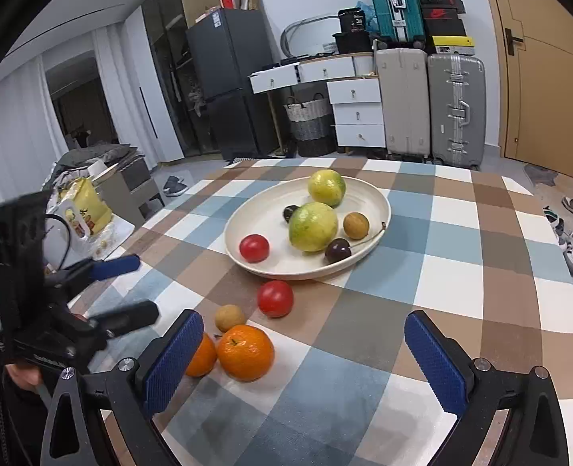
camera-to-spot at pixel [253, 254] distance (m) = 0.254
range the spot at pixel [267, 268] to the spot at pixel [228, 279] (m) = 0.046
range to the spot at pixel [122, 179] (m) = 1.137
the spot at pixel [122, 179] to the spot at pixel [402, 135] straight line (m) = 1.677
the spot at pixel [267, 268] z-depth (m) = 0.254
